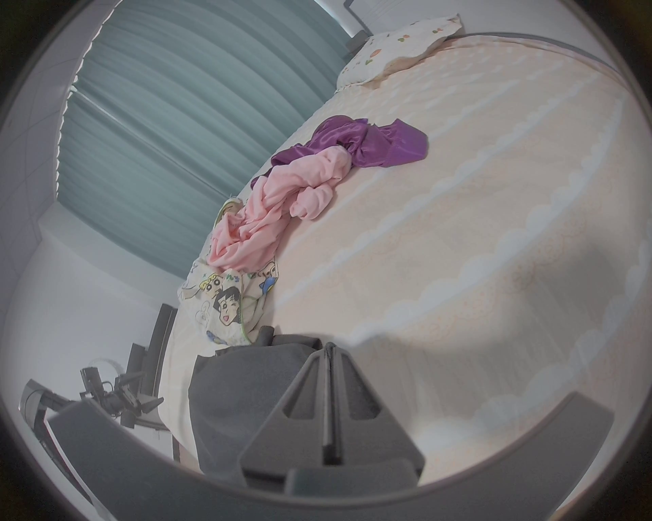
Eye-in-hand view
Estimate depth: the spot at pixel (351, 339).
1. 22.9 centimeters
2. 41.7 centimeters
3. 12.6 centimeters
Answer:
3
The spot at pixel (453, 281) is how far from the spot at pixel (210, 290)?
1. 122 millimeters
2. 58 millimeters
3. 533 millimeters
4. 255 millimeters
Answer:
4
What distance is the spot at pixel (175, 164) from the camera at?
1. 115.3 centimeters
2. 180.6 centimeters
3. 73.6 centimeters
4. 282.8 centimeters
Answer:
1
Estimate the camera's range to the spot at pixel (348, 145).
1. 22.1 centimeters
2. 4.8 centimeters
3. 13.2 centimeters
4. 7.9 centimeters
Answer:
1
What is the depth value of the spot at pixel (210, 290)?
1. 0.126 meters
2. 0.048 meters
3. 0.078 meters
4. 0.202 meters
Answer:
4
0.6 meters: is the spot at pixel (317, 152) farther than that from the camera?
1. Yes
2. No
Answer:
2
